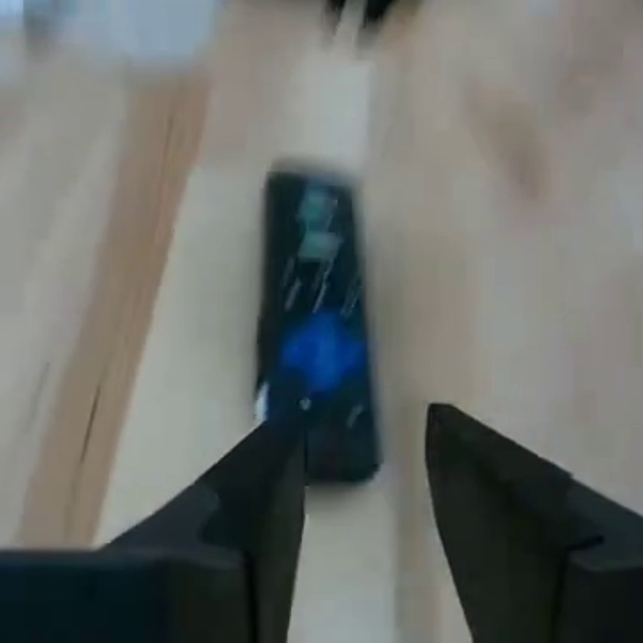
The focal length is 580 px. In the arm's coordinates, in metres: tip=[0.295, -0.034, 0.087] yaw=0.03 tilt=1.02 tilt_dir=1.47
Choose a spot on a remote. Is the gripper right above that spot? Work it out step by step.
Remote: at (322, 331)
Spot straight below the gripper: (291, 556)
Offset right in the image: about 0.004 m
Offset up in the image: about 0.066 m
Image right, in the arm's axes = (cos(yaw), sin(yaw)) = (cos(0.03), sin(0.03)) = (1.000, 0.030)
Image up, in the arm's axes = (-sin(yaw), cos(yaw)) = (-0.030, 1.000)
Move = offset right * image right + offset up * image up = 0.004 * (1.000, 0.030) + 0.066 * (-0.030, 1.000) = (0.002, 0.066) m
New position = tip + move = (0.295, -0.034) + (0.002, 0.066) = (0.297, 0.032) m
Length of the move = sqrt(0.002^2 + 0.066^2) = 0.066 m
Lined up (within 0.02 m)? 0.066 >= 0.02, so no
